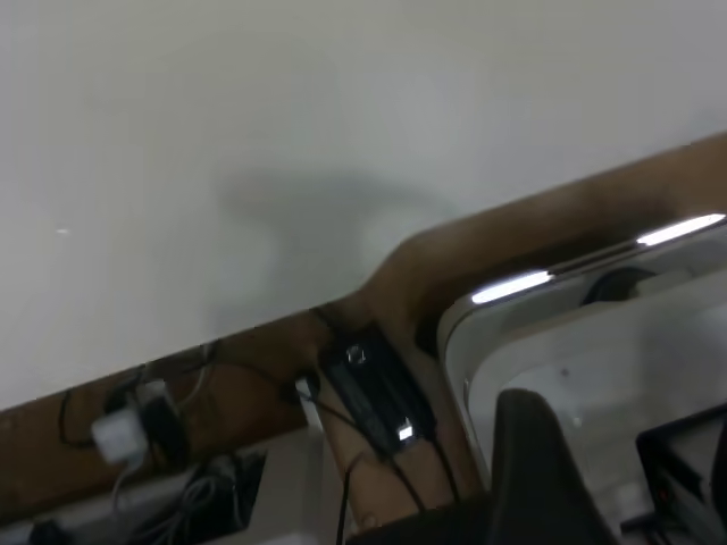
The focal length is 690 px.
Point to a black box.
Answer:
[376, 392]

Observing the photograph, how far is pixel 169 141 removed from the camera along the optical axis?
443 millimetres

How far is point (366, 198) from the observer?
17.78 inches

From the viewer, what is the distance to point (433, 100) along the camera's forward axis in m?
0.44

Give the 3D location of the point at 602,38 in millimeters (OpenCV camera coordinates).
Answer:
(145, -153, 440)

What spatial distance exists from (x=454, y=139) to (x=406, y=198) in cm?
4.9

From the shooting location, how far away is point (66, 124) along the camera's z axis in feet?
1.44

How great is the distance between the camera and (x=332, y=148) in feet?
1.46

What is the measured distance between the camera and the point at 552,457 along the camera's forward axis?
0.327 feet

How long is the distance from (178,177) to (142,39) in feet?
0.28

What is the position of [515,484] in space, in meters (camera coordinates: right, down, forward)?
(0.019, 0.027, 0.094)

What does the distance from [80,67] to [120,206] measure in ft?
0.29

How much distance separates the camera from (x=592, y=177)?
456mm

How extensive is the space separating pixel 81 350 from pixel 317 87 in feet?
0.76

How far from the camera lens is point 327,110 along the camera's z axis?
17.42 inches
